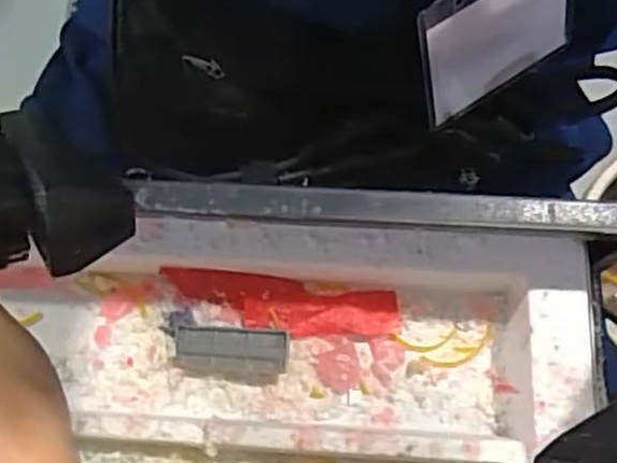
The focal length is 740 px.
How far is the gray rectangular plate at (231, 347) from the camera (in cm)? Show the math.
Opposite edges: (174, 347), (287, 355)
True size ≈ 5.9 cm
Size in pixels = √((287 - 174)² + (355 - 347)²) = 113 px
Distance from the camera = focal length · true size / size in pixels = 740 · 5.9 / 113 = 38.6 cm
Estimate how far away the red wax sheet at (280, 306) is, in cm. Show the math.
Opposite edges: (164, 277), (399, 307)
True size ≈ 12.5 cm
Size in pixels = √((399 - 164)² + (307 - 277)²) = 237 px
Distance from the camera = focal length · true size / size in pixels = 740 · 12.5 / 237 = 39.0 cm
